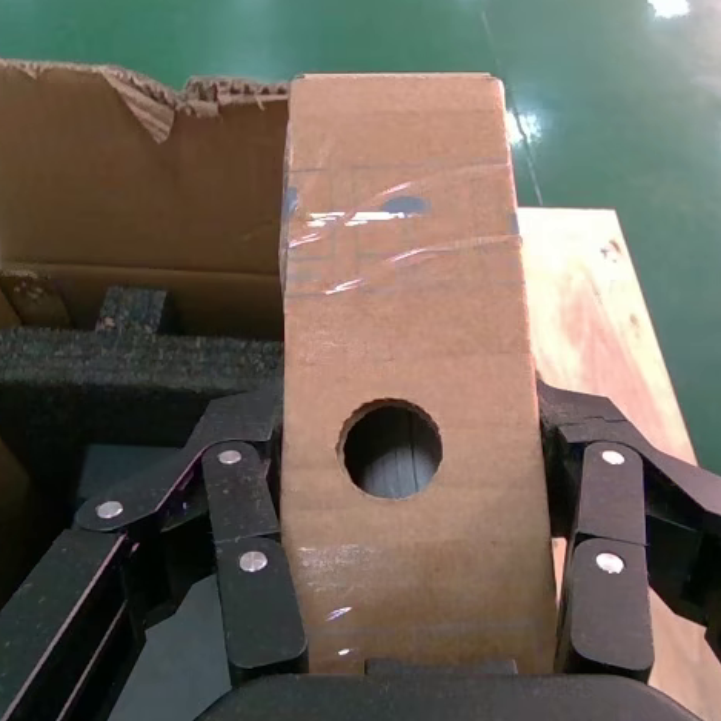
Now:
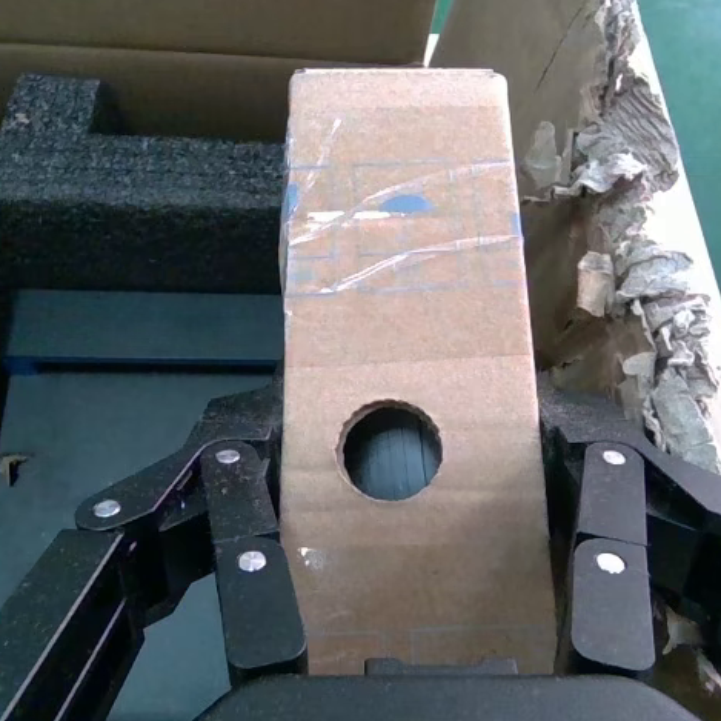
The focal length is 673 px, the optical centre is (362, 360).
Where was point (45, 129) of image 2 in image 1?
[126, 330]
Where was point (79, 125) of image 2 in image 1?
[150, 327]
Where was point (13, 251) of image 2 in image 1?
[91, 417]
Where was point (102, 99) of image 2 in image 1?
[168, 308]
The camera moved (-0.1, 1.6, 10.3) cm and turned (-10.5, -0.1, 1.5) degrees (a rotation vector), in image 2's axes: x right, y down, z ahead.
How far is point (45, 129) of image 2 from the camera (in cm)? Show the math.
In image 1: (126, 330)
Lens distortion: small
With the camera's turn undone = (126, 330) rotated by (10.5, 0.1, -1.5) degrees = (119, 210)
Parallax in y = 210 - 129 = 81 px
Pixels from centre = 210 - 360 = -150 px
Depth = (focal length · move down - pixels from centre · move ahead) / parallax = (673 · 1.6 - (-150) · 10.3) / 81 = (1076.8 - (-1545)) / 81 = 2621.8 / 81 = 32.4 cm
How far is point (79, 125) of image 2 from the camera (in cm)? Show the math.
In image 1: (150, 327)
Lens distortion: small
With the camera's turn undone = (150, 327) rotated by (10.5, 0.1, -1.5) degrees = (143, 207)
Parallax in y = 207 - 125 = 82 px
Pixels from centre = 207 - 360 = -153 px
Depth = (focal length · move down - pixels from centre · move ahead) / parallax = (673 · 1.6 - (-153) · 10.3) / 82 = (1076.8 - (-1575.9)) / 82 = 2652.7 / 82 = 32.3 cm
